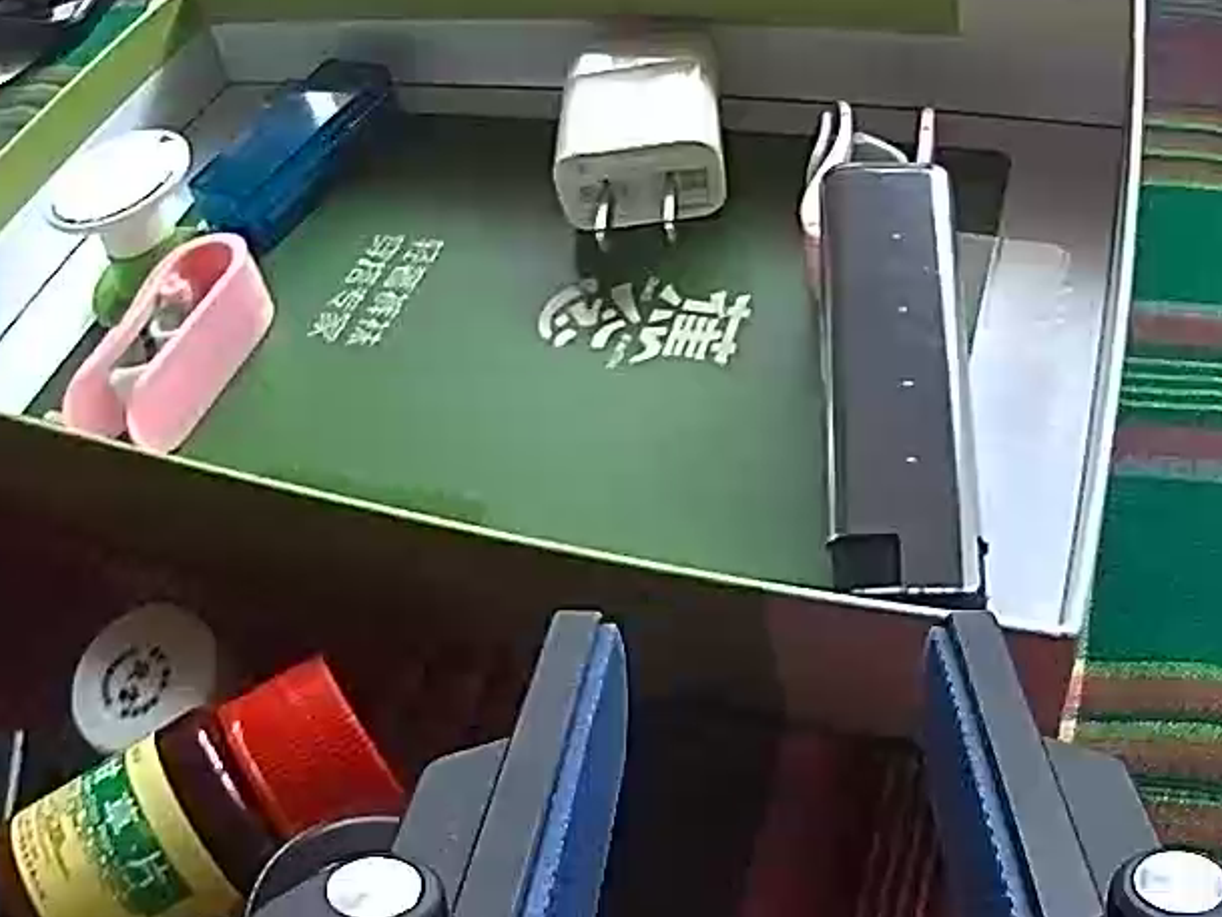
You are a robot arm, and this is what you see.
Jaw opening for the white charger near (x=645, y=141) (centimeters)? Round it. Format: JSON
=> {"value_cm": 3}
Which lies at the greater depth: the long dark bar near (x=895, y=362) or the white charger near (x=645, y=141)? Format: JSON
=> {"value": "white charger"}
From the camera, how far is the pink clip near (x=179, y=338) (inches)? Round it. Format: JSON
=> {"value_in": 8}
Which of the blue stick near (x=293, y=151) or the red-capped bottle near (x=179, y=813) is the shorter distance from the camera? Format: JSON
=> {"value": "red-capped bottle"}
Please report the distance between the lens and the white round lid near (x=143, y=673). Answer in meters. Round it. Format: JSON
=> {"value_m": 0.17}
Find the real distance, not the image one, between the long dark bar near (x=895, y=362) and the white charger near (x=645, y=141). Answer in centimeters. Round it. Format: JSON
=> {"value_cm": 8}
